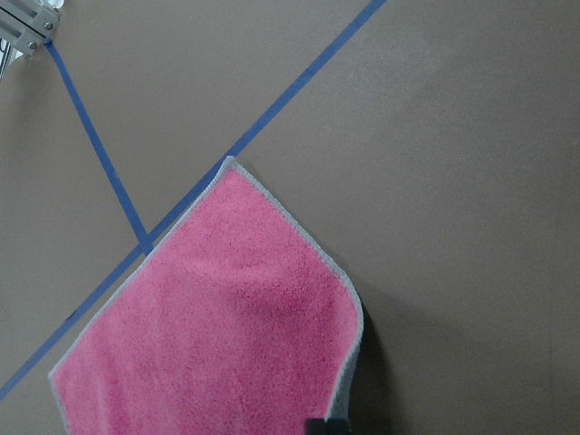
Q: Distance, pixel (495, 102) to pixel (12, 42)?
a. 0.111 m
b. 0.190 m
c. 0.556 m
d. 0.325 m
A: c
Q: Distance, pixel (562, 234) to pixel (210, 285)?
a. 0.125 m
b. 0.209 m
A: b
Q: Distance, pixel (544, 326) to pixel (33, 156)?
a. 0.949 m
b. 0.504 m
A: b
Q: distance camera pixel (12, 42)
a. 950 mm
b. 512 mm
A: b
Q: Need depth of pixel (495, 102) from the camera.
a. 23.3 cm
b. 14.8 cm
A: a
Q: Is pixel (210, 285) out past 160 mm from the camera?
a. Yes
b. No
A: a
